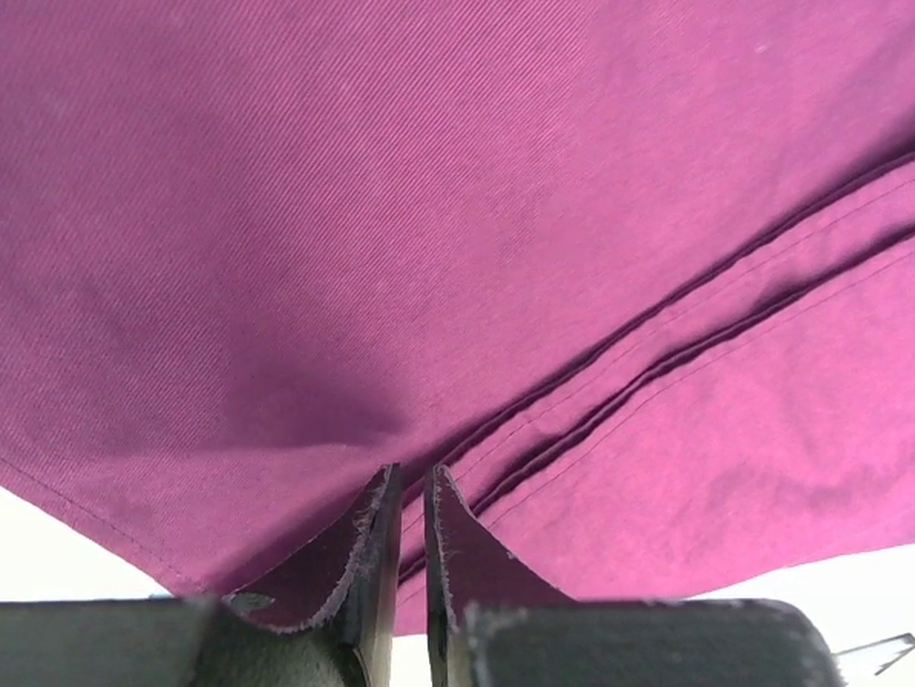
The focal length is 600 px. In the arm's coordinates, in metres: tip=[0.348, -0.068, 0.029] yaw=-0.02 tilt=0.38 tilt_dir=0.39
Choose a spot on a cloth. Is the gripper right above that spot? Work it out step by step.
Cloth: pixel (276, 249)
Spot straight below the gripper: (397, 429)
Gap right in the picture ~ -0.022 m
Gap up in the picture ~ 0.058 m
Picture right, in the arm's axes = (cos(yaw), sin(yaw)) = (cos(-0.02), sin(-0.02)) = (1.000, -0.020)
Picture up, in the arm's axes = (-sin(yaw), cos(yaw)) = (0.020, 1.000)
Move = gap right * picture right + gap up * picture up = -0.022 * (1.000, -0.020) + 0.058 * (0.020, 1.000) = (-0.021, 0.058) m
Goal = tip + move = (0.348, -0.068) + (-0.021, 0.058) = (0.327, -0.010) m
Length of the move = sqrt((-0.021)**2 + 0.058**2) = 0.062 m
Lined up (within 0.02 m)? 0.062 >= 0.02, so no
